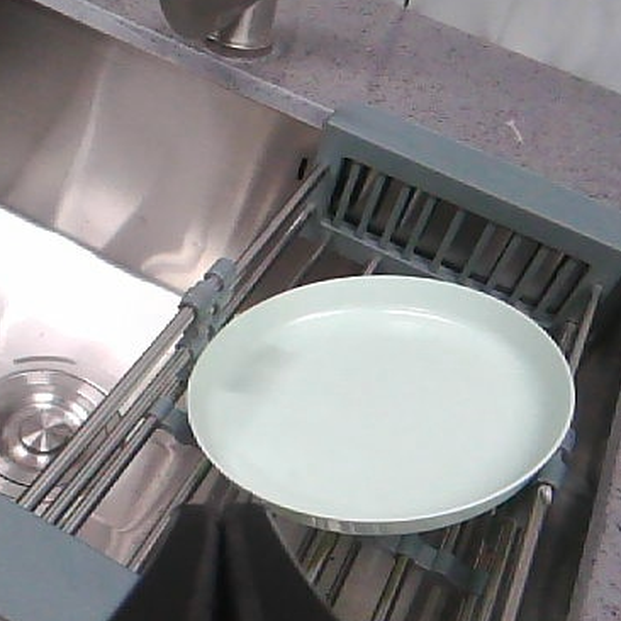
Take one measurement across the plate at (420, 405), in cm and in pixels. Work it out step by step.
Real size ≈ 17.5 cm
Opposite edges: (189, 405), (572, 405)
Apparent size = 572 - 189 = 383 px
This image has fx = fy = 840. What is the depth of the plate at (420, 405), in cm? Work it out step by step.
Distance = focal length × real size / apparent size = 840 × 17.5 / 383 = 38.4 cm
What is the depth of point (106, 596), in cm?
27.8
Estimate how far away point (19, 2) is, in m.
0.58
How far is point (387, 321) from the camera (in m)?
0.47
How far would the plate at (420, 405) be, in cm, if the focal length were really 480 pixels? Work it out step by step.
Distance = focal length × real size / apparent size = 480 × 17.5 / 383 = 21.9 cm
